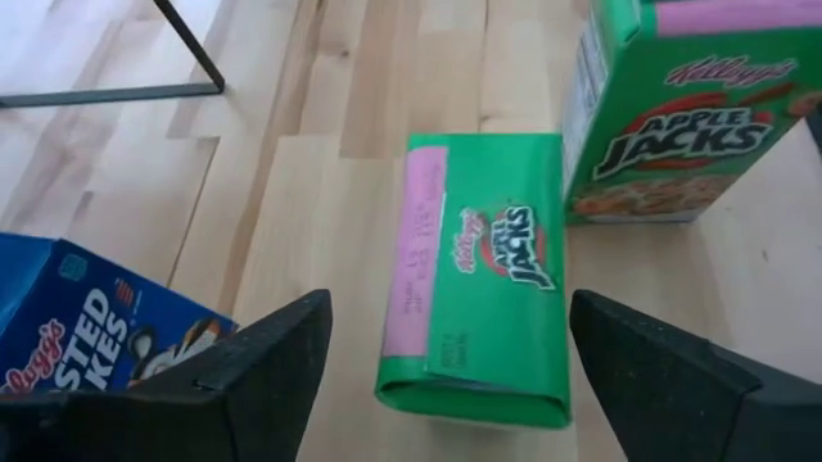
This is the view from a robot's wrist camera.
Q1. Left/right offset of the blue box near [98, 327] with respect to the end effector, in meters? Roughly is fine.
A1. left: 0.11

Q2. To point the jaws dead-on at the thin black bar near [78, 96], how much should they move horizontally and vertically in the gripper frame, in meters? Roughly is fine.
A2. left: 0.27 and up: 0.05

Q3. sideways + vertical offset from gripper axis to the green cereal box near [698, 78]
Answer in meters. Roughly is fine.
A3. right: 0.08 and up: 0.06

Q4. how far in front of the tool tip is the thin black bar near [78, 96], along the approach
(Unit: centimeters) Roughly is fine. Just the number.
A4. 24

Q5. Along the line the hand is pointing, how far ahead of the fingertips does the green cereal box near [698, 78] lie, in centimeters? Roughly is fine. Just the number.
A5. 5

